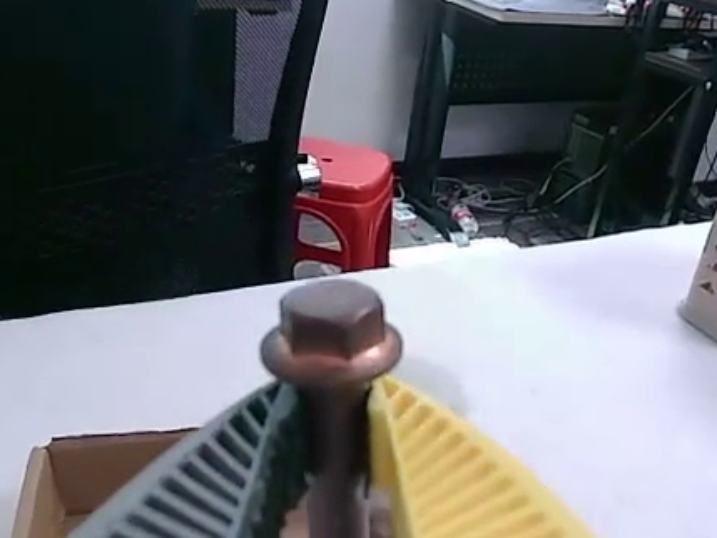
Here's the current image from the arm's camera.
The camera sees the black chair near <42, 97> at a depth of 67.7 cm.
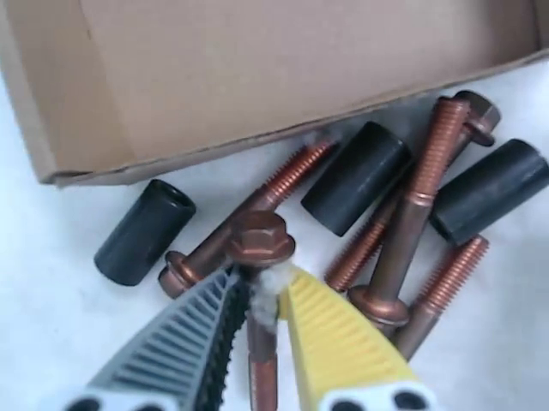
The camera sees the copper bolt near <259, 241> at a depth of 10.8 cm.
